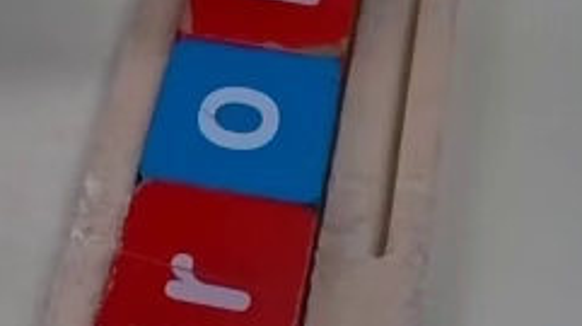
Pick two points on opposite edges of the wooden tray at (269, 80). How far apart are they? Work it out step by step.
Physical size ≈ 5.9 cm
Endpoints: (122, 52), (442, 114)
Size in the image = √((442 - 122)² + (114 - 52)²) = 326 px
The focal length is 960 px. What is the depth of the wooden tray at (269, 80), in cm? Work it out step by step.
Depth = focal length · physical size / size in the image = 960 · 5.9 / 326 = 17.4 cm
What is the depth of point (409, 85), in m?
0.17
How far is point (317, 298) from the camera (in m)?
0.15
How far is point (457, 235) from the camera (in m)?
0.16
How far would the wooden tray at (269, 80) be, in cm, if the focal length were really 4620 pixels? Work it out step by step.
Depth = focal length · physical size / size in the image = 4620 · 5.9 / 326 = 83.6 cm
